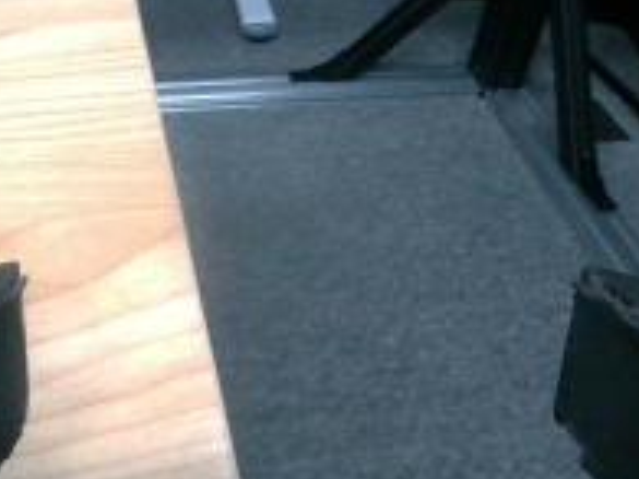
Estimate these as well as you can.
[request] Locate a grey floor and estimate the distance from the camera (centimetres).
[reply] x=398, y=326, 95.3cm
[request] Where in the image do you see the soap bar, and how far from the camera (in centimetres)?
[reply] I don't see the soap bar anywhere in the frame.
